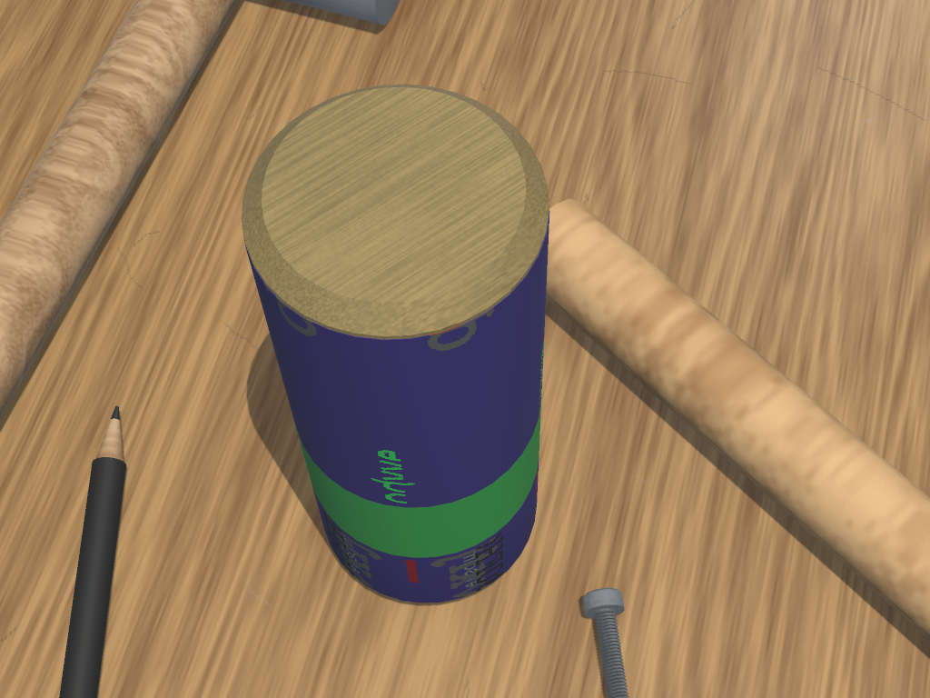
depth diff the bolt @ x=608, y=633 - the can @ x=409, y=328 (cm): 10
straight-line distance the can @ x=409, y=328 to the bolt @ x=608, y=633 (cm): 13
range to the spot at x=451, y=276 (cm): 24
depth of the spot at x=478, y=249 (cm): 24
the spot at x=45, y=272 distance to camera (cm): 37
depth reading for the spot at x=591, y=302 (cm): 37
the spot at x=358, y=112 → the spot at x=875, y=559 length (cm): 16
